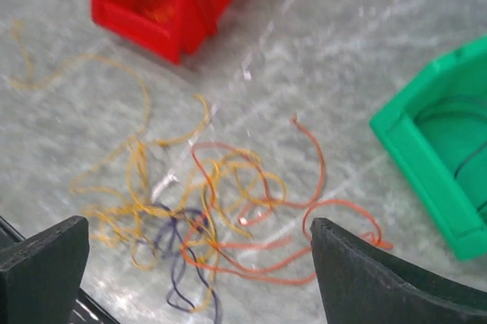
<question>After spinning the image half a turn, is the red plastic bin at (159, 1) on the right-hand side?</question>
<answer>Yes</answer>
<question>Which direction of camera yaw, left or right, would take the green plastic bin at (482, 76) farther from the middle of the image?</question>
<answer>Left</answer>
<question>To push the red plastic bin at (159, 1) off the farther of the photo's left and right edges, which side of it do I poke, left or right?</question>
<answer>Left</answer>
